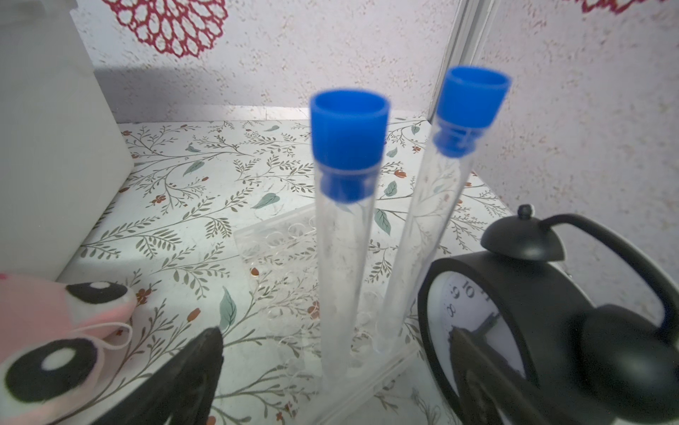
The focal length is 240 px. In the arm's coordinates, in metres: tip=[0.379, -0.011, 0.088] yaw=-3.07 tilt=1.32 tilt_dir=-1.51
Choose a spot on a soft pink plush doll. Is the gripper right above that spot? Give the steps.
Soft pink plush doll: at (55, 331)
Going straight down, the gripper lands at: (334, 342)
Error right in the picture ≈ -0.142 m
Error up in the picture ≈ 0.015 m
Picture right, in the arm's axes = (cos(yaw), sin(yaw)) = (cos(-3.07), sin(-3.07)) = (-0.997, -0.072)
Picture up, in the arm's axes = (-sin(yaw), cos(yaw)) = (0.072, -0.997)
Move = error right × picture right + error up × picture up = -0.142 × (-0.997, -0.072) + 0.015 × (0.072, -0.997) = (0.143, -0.005) m
Target = tip + move = (0.379, -0.011) + (0.143, -0.005) = (0.522, -0.016) m
Length of the move = √(0.143² + (-0.005)²) = 0.143 m
Lined up (within 0.02 m)? 0.143 ≥ 0.02, so no
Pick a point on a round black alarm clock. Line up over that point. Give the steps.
Round black alarm clock: at (515, 294)
Going straight down, the gripper lands at: (334, 342)
Error right in the picture ≈ 0.080 m
Error up in the picture ≈ 0.016 m
Picture right, in the arm's axes = (cos(yaw), sin(yaw)) = (cos(-3.07), sin(-3.07)) = (-0.997, -0.072)
Picture up, in the arm's axes = (-sin(yaw), cos(yaw)) = (0.072, -0.997)
Move = error right × picture right + error up × picture up = 0.080 × (-0.997, -0.072) + 0.016 × (0.072, -0.997) = (-0.079, -0.022) m
Target = tip + move = (0.379, -0.011) + (-0.079, -0.022) = (0.300, -0.033) m
Length of the move = √((-0.079)² + (-0.022)²) = 0.082 m
Lined up to begin with (within 0.02 m)? 0.082 ≥ 0.02, so no
